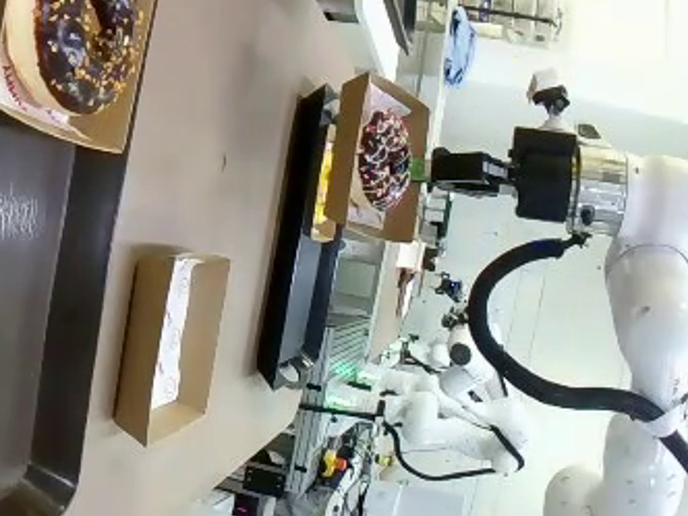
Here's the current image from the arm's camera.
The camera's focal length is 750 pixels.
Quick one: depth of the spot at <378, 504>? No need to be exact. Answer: 2874 millimeters
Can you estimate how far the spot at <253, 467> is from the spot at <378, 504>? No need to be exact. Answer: 559 millimeters
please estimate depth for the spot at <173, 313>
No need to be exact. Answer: 603 millimeters
